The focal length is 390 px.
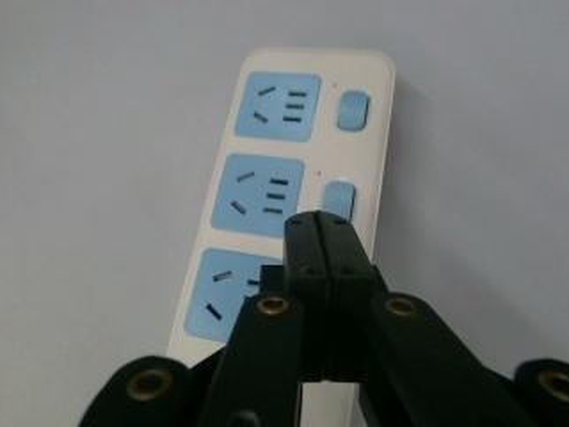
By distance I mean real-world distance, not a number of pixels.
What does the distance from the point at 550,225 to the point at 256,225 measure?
0.122 meters

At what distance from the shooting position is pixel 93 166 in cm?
21.3

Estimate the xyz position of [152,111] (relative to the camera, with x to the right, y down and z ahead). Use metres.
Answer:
(-0.076, -0.058, 0.218)

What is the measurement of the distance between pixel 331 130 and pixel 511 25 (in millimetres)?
117

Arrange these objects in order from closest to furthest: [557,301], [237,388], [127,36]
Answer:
[237,388]
[557,301]
[127,36]

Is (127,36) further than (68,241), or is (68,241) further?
(127,36)

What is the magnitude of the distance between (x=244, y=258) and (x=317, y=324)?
0.284 feet

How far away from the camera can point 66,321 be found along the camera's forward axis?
18.7 cm

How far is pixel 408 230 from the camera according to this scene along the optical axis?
17.3 centimetres

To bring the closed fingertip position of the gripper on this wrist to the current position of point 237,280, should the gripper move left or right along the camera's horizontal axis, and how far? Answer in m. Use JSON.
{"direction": "left", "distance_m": 0.024}

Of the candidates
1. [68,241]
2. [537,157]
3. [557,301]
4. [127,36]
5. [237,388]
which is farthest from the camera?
[127,36]

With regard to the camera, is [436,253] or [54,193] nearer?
[436,253]

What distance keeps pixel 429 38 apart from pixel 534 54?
50mm

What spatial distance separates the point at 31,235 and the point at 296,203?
15.3 centimetres

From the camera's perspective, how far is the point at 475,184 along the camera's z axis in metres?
0.174

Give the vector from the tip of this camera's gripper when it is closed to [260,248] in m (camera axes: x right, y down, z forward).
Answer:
(-0.015, 0.007, 0.038)

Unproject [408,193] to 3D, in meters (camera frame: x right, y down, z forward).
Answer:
(0.056, -0.009, 0.178)

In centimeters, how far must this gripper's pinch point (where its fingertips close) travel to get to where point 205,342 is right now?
6.3

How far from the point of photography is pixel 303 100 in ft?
0.554

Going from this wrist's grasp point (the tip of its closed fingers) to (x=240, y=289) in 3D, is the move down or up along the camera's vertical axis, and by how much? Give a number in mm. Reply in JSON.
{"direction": "down", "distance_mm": 22}

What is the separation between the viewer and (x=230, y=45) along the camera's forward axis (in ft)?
0.731

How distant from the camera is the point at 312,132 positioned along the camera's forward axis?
0.163 m

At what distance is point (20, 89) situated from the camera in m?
0.243

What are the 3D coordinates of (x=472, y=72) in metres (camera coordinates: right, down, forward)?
(0.092, -0.070, 0.192)

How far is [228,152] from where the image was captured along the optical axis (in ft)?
0.547

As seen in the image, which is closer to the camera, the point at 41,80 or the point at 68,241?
the point at 68,241

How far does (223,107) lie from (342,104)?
0.075 m
